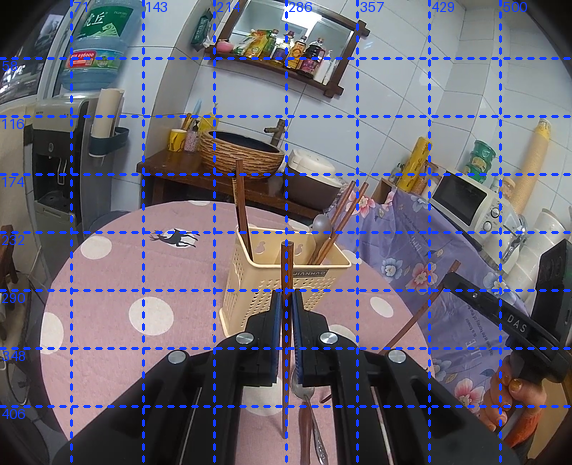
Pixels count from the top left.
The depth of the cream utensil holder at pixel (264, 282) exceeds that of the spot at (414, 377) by 18 cm.
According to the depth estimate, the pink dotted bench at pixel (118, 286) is 27 cm from the camera.
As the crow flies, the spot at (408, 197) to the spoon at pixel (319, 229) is 101 cm.
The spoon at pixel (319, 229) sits 30 cm from the camera.
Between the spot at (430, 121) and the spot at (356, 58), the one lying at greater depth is the spot at (430, 121).
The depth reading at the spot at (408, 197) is 107 cm.
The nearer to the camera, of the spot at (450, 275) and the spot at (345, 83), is the spot at (450, 275).
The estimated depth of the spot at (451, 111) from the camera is 94 cm.
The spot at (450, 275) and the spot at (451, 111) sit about 148 cm from each other.
